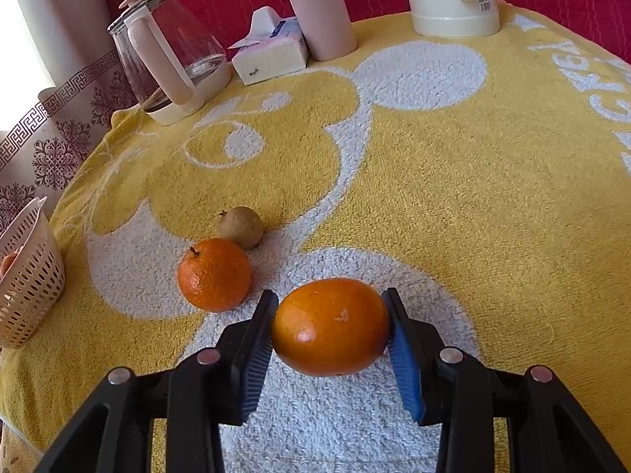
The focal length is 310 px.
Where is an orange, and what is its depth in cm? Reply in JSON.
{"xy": [330, 325], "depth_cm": 9.0}
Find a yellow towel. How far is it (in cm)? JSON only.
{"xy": [543, 207], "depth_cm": 13.7}
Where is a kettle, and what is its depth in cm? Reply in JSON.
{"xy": [176, 66], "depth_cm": 31.1}
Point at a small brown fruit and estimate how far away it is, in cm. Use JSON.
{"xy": [241, 225], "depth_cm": 17.0}
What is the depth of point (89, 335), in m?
0.172
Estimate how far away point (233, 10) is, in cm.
64.3
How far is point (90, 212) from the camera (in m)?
0.284
